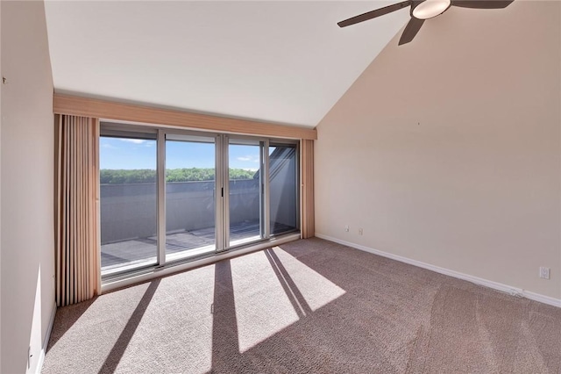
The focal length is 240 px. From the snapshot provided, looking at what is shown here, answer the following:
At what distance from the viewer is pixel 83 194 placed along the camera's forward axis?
2643 millimetres

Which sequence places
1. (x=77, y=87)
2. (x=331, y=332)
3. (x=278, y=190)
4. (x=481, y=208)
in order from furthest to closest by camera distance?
(x=278, y=190) → (x=481, y=208) → (x=77, y=87) → (x=331, y=332)

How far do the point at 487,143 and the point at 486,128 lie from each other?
0.18m

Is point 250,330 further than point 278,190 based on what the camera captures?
No

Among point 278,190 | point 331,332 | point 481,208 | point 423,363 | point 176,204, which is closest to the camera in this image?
point 423,363

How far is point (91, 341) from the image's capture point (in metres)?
2.03

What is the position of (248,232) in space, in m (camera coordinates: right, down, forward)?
(-0.58, 0.82, 4.46)

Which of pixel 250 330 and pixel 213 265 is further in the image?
pixel 213 265

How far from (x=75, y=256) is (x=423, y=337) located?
3456 millimetres

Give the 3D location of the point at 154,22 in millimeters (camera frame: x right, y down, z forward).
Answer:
(-1110, -1451, 2162)

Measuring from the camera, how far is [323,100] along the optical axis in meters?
4.28

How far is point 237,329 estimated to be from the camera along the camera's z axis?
85.1 inches

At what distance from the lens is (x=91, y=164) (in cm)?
269

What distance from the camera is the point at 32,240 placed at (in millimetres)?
1539

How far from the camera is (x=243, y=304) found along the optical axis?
8.42 ft

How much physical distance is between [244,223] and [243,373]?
2808 millimetres

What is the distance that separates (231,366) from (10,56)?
2189 mm

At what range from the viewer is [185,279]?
316cm

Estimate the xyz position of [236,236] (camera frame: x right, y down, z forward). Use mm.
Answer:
(-771, 863, 4270)

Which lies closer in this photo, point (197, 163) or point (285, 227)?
point (197, 163)

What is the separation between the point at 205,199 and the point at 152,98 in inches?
61.7

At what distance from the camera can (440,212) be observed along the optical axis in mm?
3316

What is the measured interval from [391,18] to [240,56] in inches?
80.4
